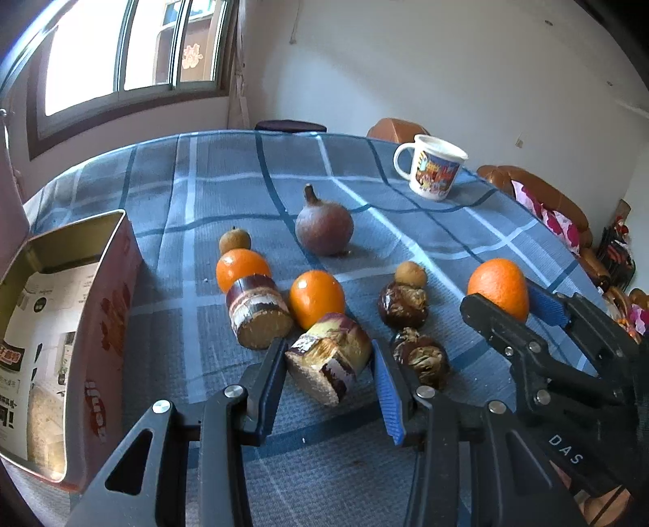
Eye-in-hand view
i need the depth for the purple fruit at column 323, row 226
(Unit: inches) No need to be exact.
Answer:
8 in
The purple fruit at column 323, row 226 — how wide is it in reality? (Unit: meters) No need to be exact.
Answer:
0.05 m
